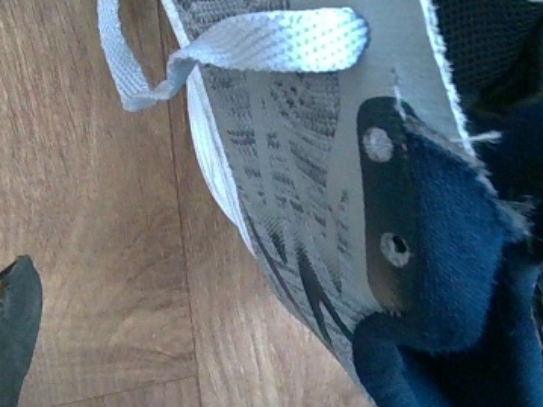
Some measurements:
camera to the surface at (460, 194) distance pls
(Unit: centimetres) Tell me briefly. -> The camera is separated from the surface at (460, 194) by 7.5 cm.
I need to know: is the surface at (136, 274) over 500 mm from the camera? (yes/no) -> No.
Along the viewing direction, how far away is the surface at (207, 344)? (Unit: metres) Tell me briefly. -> The z-distance from the camera to the surface at (207, 344) is 0.287 m.
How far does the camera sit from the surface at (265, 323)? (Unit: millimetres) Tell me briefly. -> The camera is separated from the surface at (265, 323) by 288 mm.
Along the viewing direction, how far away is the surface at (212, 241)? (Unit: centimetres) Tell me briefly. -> The z-distance from the camera to the surface at (212, 241) is 23.9 cm.
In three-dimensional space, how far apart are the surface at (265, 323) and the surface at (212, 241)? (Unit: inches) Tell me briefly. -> The 3D distance between the surface at (265, 323) and the surface at (212, 241) comes to 2.6 in.
